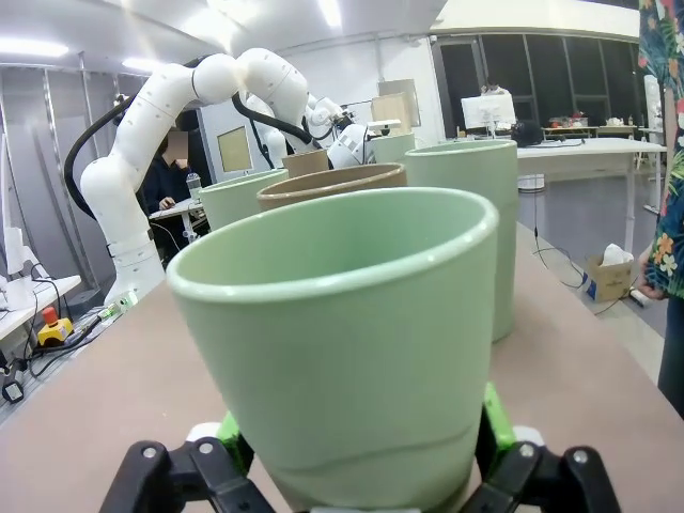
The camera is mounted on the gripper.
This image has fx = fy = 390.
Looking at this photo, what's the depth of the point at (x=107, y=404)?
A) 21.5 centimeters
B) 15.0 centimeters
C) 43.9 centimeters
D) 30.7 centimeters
D
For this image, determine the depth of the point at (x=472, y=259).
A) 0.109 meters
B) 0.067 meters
B
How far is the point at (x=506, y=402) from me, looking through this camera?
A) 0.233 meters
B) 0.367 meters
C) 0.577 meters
A
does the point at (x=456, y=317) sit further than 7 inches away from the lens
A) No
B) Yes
A
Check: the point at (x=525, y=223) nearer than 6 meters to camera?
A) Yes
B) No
A
